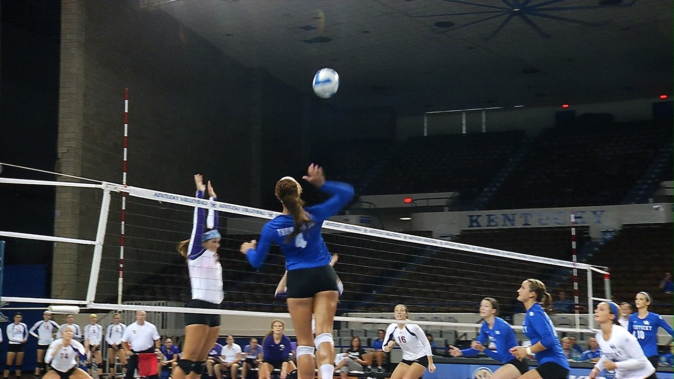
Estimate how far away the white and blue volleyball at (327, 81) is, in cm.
809.4
